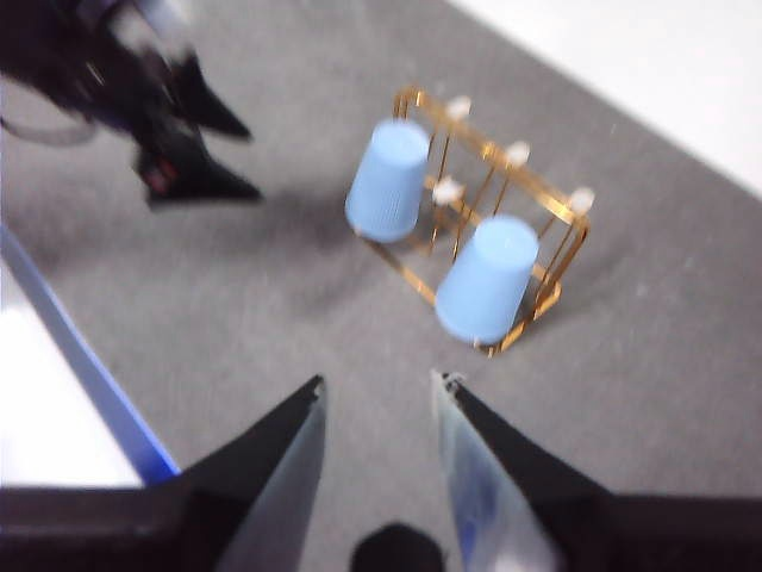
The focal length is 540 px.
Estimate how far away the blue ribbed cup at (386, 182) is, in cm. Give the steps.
Physical span ≈ 12.5 cm
Endpoints: (376, 240), (398, 119)
Span in the image = √((398 − 376)² + (240 − 119)²) = 123 px
Depth = focal length × physical span / span in the image = 540 × 12.5 / 123 = 54.9 cm
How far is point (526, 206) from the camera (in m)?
0.68
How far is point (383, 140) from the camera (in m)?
0.49
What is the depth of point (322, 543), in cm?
44.8
